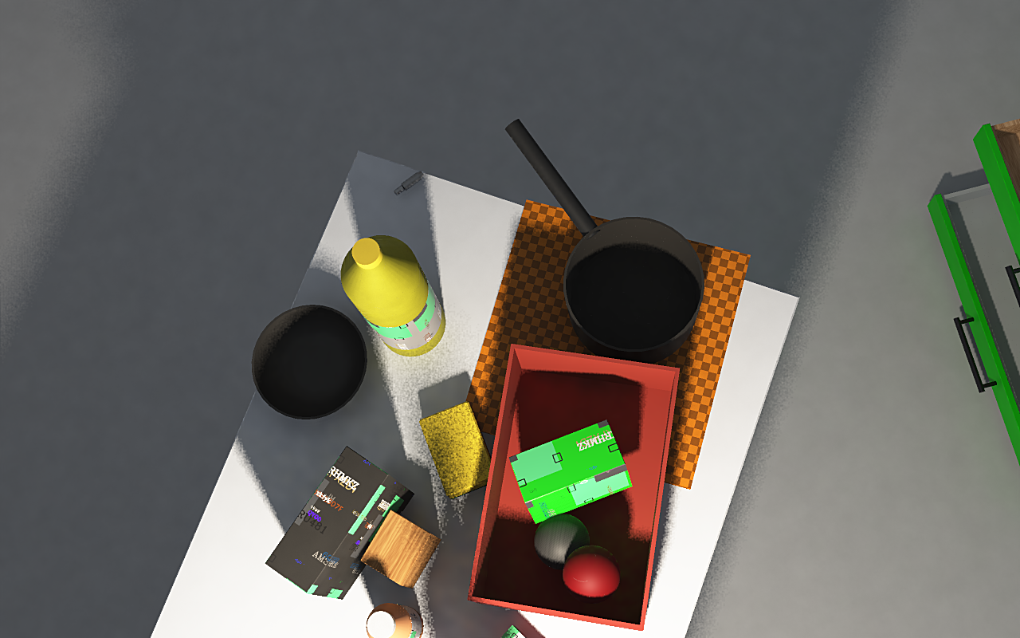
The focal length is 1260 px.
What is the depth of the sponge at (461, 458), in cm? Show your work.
Real span ≈ 10.5 cm
Edge pixels: (443, 410), (473, 489)
Span in the image = √((473 - 443)² + (489 - 410)²) = 85 px
Depth = focal length × real span / span in the image = 1260 × 10.5 / 85 = 155.6 cm
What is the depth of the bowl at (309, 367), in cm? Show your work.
Real span ≈ 14.6 cm
Edge pixels: (309, 305), (309, 419)
Span in the image = 419 - 305 = 114 px
Depth = focal length × real span / span in the image = 1260 × 14.6 / 114 = 161.4 cm
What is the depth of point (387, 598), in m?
1.553
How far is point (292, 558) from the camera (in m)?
1.388
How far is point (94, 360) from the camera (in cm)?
256.9
